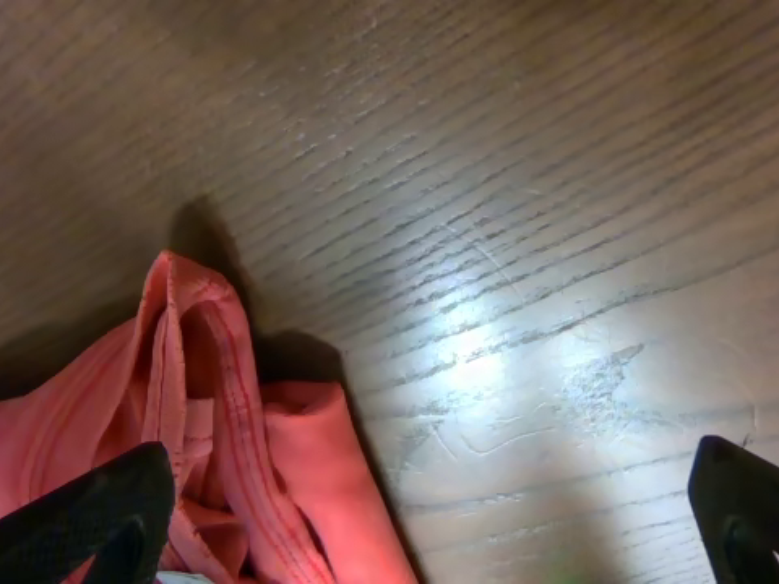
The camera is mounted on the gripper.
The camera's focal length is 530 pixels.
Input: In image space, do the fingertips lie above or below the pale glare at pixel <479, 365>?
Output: below
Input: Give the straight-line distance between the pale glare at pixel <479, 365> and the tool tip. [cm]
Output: 9.0 centimeters
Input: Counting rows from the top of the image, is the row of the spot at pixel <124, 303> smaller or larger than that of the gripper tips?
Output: smaller
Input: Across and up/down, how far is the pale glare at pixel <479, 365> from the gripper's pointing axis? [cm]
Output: 1.8 centimeters to the right and 2.9 centimeters down
